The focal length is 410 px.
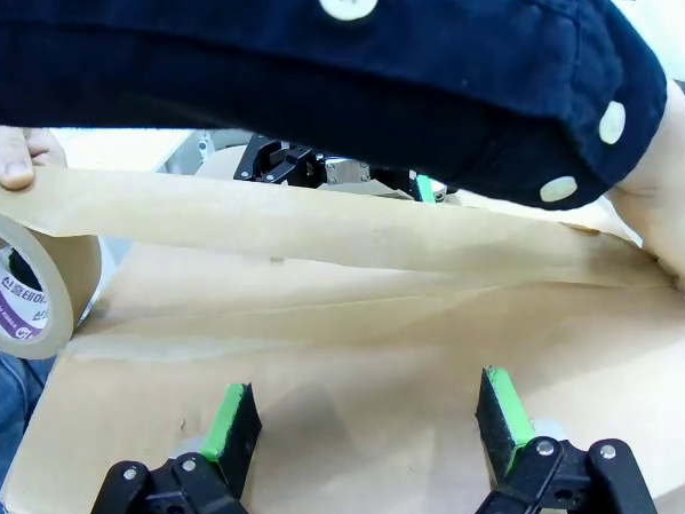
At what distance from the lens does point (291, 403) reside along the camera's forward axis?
275mm

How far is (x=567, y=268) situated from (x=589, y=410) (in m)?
0.140

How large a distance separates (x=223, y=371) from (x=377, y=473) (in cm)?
14.4

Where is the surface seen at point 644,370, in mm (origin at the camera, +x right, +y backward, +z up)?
(228, -246, -84)

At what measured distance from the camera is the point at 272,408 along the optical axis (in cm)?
27.2

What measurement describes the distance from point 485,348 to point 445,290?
73 millimetres

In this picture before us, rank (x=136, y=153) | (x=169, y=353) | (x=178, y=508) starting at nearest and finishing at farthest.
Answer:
(x=178, y=508) → (x=169, y=353) → (x=136, y=153)

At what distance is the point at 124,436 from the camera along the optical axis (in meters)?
0.257

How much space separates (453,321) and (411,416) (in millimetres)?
94

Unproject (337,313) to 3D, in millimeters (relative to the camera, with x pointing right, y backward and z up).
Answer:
(-4, -343, -47)

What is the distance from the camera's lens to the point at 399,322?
0.327 metres

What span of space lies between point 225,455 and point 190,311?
248 mm

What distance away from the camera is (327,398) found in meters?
0.275

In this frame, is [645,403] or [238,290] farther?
[238,290]

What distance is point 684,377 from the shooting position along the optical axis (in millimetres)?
231

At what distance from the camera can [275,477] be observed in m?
0.229

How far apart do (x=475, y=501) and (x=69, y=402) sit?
320 millimetres

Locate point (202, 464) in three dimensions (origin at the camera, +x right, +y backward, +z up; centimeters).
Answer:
(-4.6, -12.1, -6.9)

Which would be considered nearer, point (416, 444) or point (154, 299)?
point (416, 444)

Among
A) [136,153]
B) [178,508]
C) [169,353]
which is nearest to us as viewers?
[178,508]

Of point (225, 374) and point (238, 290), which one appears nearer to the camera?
point (225, 374)

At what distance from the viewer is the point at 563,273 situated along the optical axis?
33.2 centimetres

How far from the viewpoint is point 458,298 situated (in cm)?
34.1
